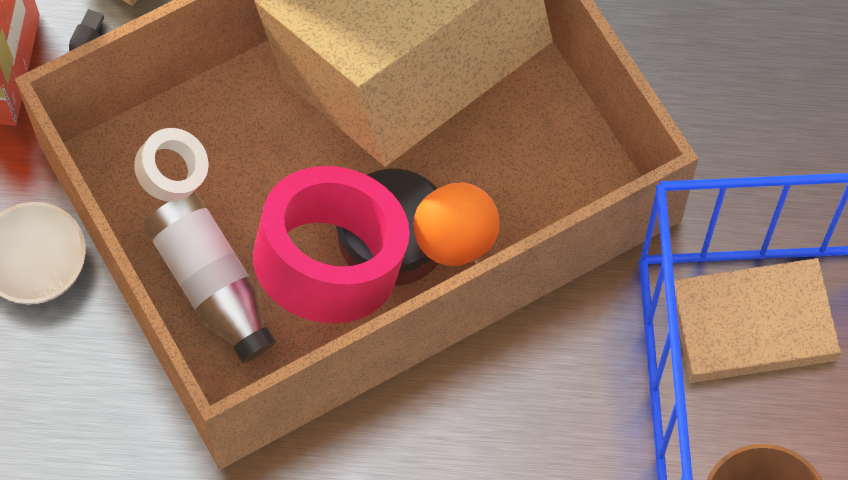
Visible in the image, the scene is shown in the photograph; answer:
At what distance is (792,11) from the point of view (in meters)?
1.859

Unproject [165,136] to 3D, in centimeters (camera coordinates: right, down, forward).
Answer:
(-19.0, -7.6, 172.0)

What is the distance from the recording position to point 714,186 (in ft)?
5.385

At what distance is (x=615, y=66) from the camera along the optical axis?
1.728 meters

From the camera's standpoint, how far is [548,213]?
1792 millimetres

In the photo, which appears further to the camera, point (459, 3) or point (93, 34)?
point (93, 34)

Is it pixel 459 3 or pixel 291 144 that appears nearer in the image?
pixel 459 3

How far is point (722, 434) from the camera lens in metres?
1.730

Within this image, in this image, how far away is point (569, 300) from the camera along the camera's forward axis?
1769 mm

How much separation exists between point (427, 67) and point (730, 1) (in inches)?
12.15

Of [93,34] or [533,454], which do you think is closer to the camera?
[533,454]

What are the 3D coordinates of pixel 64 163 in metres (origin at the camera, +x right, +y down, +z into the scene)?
(-0.258, -0.055, 1.680)

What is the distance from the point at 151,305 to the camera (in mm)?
1640

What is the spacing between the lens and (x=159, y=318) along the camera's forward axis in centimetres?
163.6

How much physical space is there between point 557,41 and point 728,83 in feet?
0.454

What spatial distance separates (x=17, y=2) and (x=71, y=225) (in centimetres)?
17.5

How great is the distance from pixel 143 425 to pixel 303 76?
28.5 cm

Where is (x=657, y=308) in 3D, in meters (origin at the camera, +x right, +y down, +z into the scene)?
(0.176, 0.052, 1.766)

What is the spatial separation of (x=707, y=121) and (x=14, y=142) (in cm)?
54.0

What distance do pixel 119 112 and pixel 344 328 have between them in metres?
0.250

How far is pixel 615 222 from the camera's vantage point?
5.604 feet
